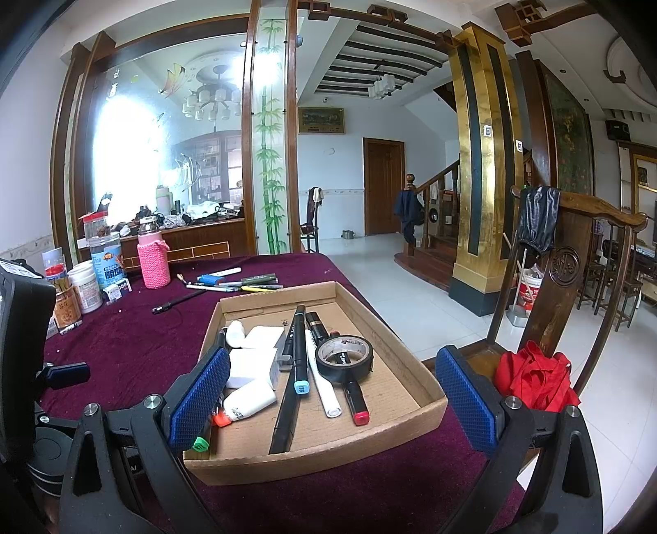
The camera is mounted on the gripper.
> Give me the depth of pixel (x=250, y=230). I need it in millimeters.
1295 millimeters
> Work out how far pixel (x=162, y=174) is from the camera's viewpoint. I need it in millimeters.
1182 millimeters
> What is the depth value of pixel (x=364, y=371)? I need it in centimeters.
22.3 centimeters
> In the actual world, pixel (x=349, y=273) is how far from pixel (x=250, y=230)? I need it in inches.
70.1 inches
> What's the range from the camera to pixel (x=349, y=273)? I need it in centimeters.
294.1 centimeters
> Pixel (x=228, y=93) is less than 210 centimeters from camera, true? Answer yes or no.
yes
